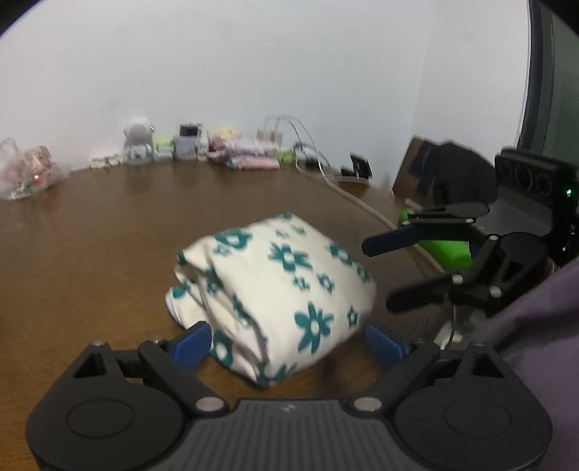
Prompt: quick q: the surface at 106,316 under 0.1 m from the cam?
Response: no

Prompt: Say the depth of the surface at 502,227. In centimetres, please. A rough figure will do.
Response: 17 cm

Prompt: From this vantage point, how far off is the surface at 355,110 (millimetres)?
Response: 1026 mm

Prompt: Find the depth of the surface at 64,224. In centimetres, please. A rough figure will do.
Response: 32 cm

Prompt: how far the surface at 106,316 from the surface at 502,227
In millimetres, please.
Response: 356 mm

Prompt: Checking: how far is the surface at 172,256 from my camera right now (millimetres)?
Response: 304 mm

